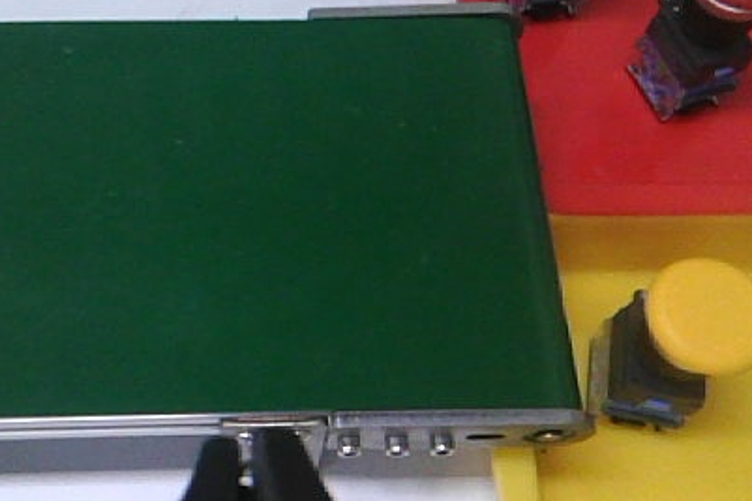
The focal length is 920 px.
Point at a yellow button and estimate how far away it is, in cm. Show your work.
Position in the image: (709, 314)
Endpoints: (710, 259), (710, 374)
Span in pixels = 374 - 259 = 115 px
True span ~ 3.6 cm
Distance = focal length * true span / span in pixels = 920 * 3.6 / 115 = 28.8 cm
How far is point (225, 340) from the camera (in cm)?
28.7
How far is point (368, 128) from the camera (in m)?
0.320
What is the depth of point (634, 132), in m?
0.393
